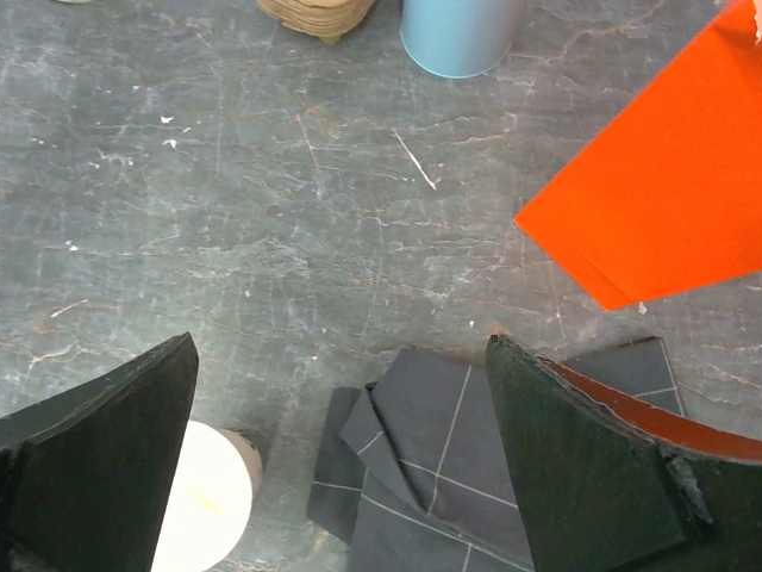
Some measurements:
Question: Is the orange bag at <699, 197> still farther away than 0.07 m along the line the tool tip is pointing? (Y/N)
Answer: Y

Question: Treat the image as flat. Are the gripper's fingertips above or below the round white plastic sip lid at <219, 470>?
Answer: In the image, the gripper's fingertips are above the round white plastic sip lid at <219, 470>.

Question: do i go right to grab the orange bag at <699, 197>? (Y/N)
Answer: Y

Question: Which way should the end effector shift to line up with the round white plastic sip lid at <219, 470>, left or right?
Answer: Looks like left.

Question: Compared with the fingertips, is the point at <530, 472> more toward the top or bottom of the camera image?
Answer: The point at <530, 472> is closer to the bottom edge than the fingertips.

